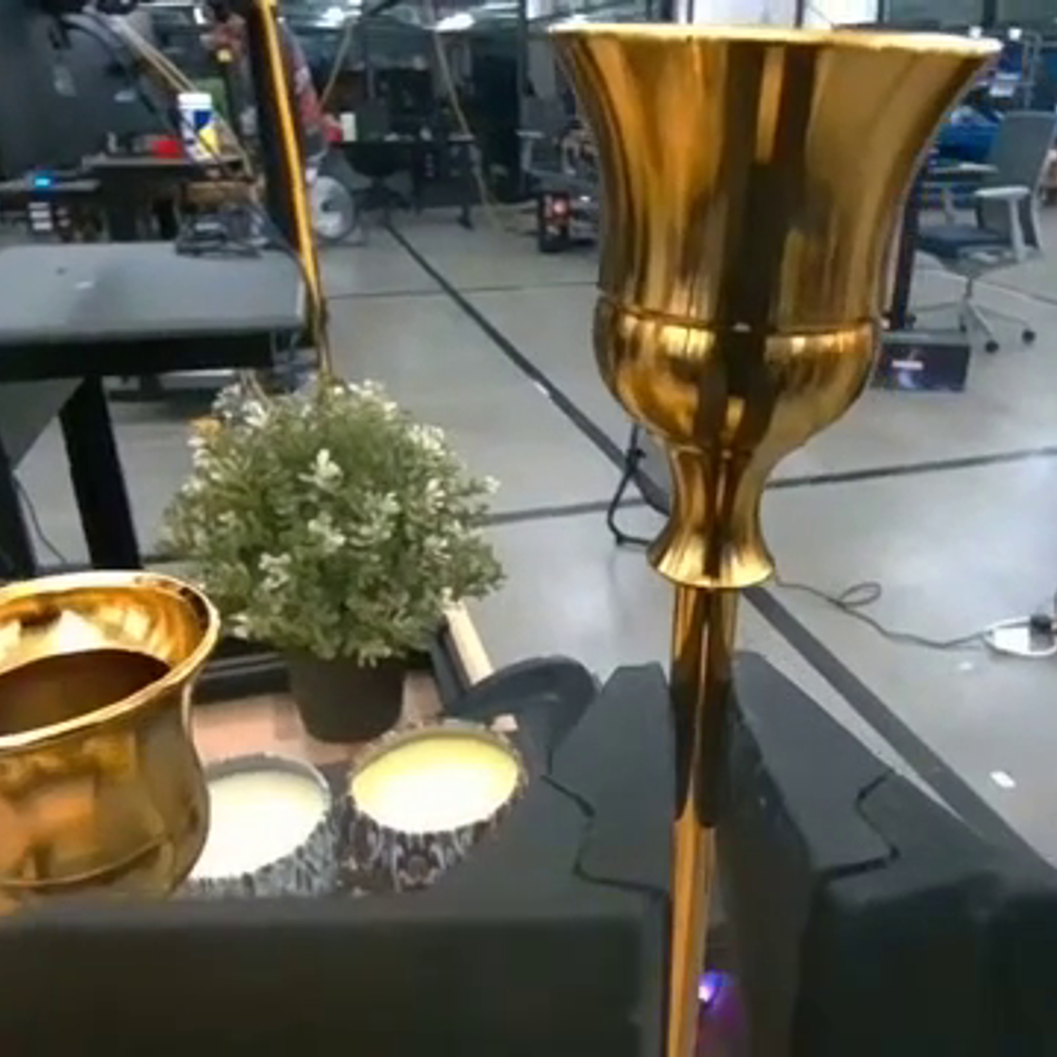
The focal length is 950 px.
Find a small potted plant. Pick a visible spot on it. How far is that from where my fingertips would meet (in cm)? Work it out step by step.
Where the fingertips would meet: at (682, 696), depth ~ 10.9 cm
Small potted plant: at (327, 509), depth ~ 51.5 cm
Forward = object depth - fingertip depth = 51.5 - 10.9 = 40.6 cm
Right of the fingertips ~ -15.3 cm
Down from the fingertips ~ -3.2 cm
Total distance = sqrt(forward**2 + right**2 + down**2) = sqrt(40.6**2 + (-15.3)**2 + (-3.2)**2) = 43.5 cm
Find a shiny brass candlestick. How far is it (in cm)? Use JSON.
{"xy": [764, 127], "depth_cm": 7.8}
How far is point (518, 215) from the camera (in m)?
6.936
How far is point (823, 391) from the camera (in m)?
0.091
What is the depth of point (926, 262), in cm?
529.3
